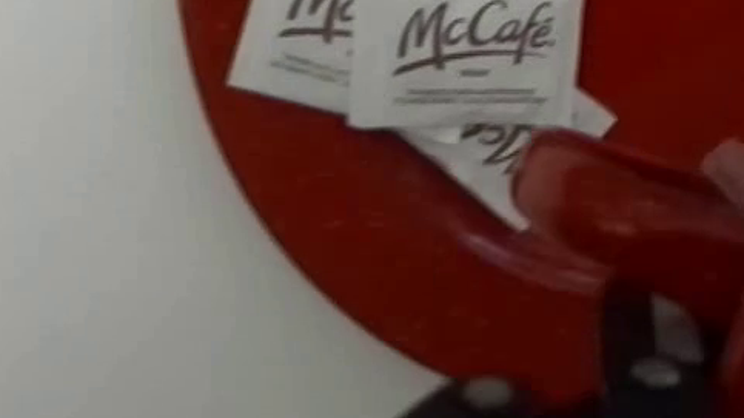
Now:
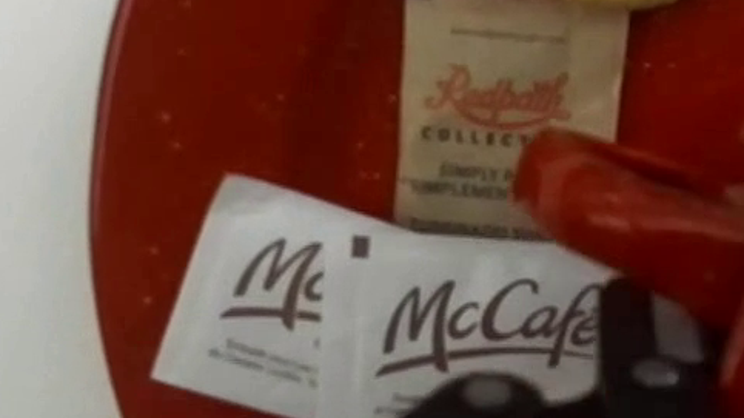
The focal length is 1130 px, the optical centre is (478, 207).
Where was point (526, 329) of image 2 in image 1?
[498, 36]
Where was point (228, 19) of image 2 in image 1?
out of view
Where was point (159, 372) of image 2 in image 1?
[233, 80]
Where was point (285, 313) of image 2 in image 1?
[325, 32]
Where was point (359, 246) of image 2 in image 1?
out of view
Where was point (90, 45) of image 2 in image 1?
out of view
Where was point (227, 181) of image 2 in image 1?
out of view
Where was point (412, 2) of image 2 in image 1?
out of view
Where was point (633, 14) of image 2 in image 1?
out of view
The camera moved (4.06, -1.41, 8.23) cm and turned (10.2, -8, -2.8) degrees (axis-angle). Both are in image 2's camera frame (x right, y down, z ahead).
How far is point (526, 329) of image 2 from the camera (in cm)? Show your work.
In image 1: (498, 36)
Lens distortion: small
With the camera's turn undone = (498, 36) rotated by (-10.2, 8, 2.8) degrees = (660, 243)
Disparity in x = 660 - 526 = 134 px
Pixels from centre = 660 - 478 = 182 px
Depth = (focal length · move right - pixels from centre · move ahead) / disparity = (1130 · 4.06 - 182 · 8.23) / 134 = (4587.8 - 1497.86) / 134 = 3089.94 / 134 = 23.1 cm
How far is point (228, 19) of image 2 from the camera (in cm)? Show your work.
In image 1: out of view, so can't triangulate
Estimated depth ≈ 21.0 cm
